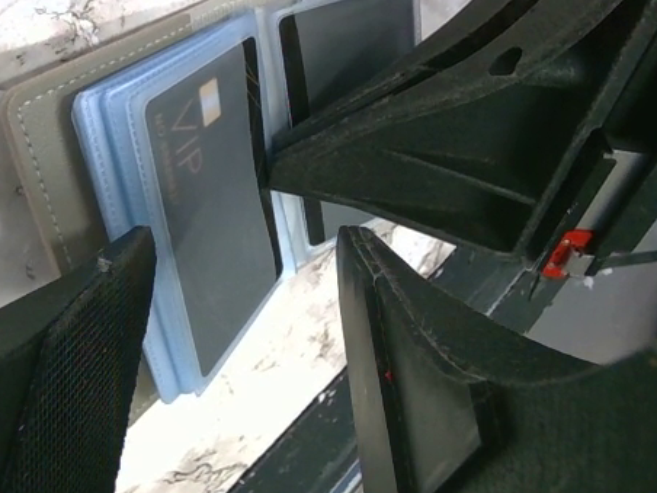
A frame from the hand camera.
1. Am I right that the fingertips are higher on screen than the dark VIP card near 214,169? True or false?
False.
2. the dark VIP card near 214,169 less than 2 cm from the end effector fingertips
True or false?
False.
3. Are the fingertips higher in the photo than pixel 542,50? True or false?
False.
